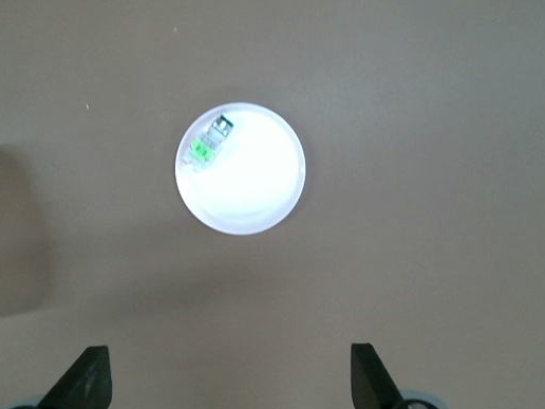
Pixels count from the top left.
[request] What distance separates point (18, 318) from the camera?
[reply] about 61.6 cm
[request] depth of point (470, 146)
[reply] about 59.7 cm
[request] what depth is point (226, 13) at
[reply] about 56.9 cm
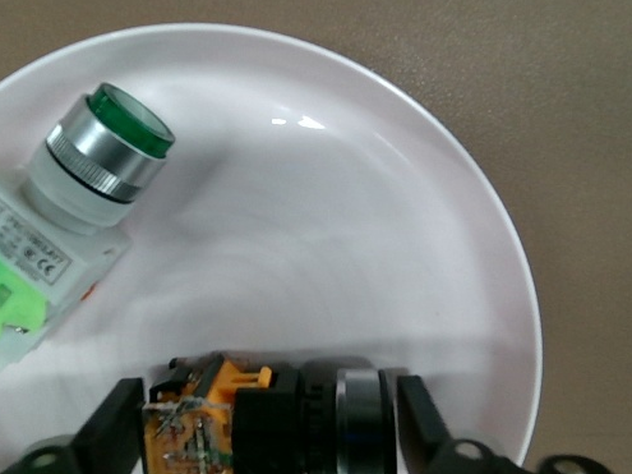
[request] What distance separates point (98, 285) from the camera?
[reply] about 15.1 cm
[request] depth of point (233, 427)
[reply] about 13.0 cm
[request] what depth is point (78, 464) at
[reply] about 11.4 cm
